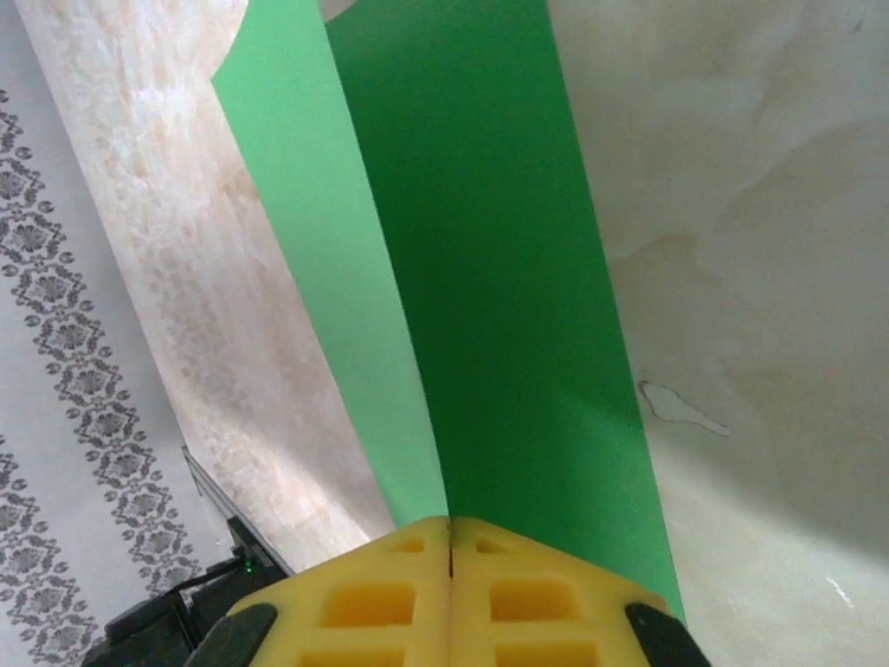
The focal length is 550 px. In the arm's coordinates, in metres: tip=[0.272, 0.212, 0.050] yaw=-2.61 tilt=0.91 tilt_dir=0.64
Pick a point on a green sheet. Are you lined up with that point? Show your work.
Green sheet: pixel (454, 89)
Spot straight below the gripper: (512, 503)
Error right in the picture ≈ -0.025 m
Error up in the picture ≈ 0.067 m
Picture right, in the arm's axes = (cos(yaw), sin(yaw)) = (cos(-2.61), sin(-2.61)) = (-0.862, -0.507)
Picture up, in the arm's axes = (-sin(yaw), cos(yaw)) = (0.507, -0.862)
Move = error right × picture right + error up × picture up = -0.025 × (-0.862, -0.507) + 0.067 × (0.507, -0.862) = (0.056, -0.045) m
Goal = tip + move = (0.272, 0.212) + (0.056, -0.045) = (0.328, 0.167) m
Length of the move = √(0.056² + (-0.045)²) = 0.072 m
Lined up (within 0.02 m)? 0.072 ≥ 0.02, so no
